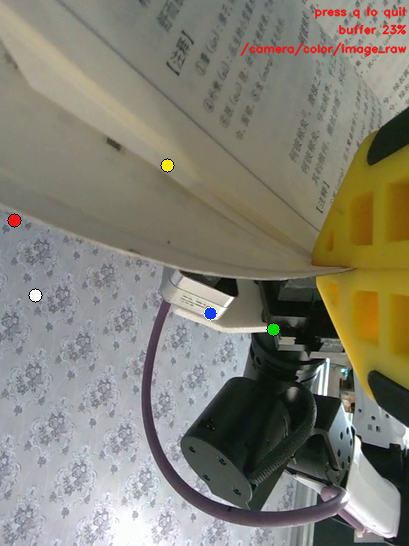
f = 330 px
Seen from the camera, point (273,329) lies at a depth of 207 mm.
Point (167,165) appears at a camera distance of 88 mm.
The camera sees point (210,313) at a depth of 213 mm.
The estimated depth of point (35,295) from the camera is 538 mm.
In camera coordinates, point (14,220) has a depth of 540 mm.
